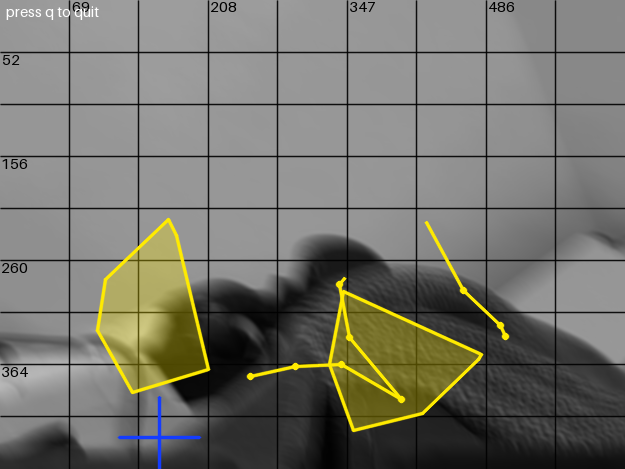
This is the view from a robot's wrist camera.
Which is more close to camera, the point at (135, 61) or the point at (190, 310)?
the point at (190, 310)
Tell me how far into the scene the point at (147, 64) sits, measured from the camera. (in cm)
84.1 cm
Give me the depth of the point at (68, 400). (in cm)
53.8 cm
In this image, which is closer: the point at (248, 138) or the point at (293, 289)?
the point at (293, 289)
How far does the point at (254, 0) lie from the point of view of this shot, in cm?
85.3 cm
